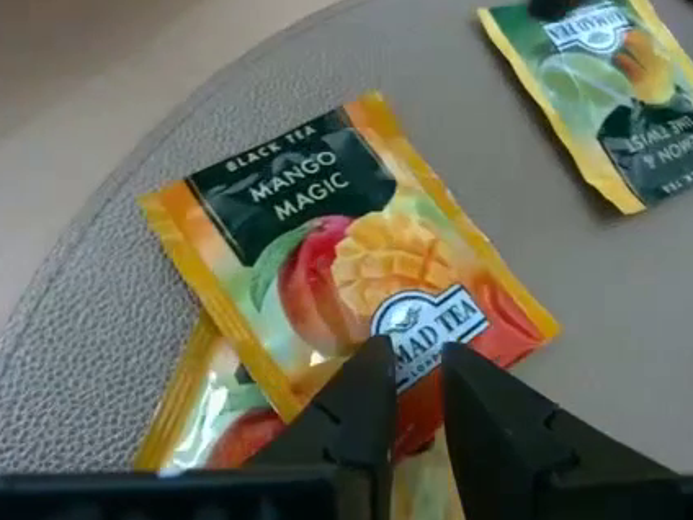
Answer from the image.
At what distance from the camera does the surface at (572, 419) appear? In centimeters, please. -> 7.1 cm
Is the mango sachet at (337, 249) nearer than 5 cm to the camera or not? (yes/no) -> no
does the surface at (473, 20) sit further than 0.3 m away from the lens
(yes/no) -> no
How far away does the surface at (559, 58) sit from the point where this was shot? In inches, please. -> 6.0 in
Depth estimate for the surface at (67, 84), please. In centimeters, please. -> 12.5 cm
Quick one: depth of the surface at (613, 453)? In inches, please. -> 2.4 in
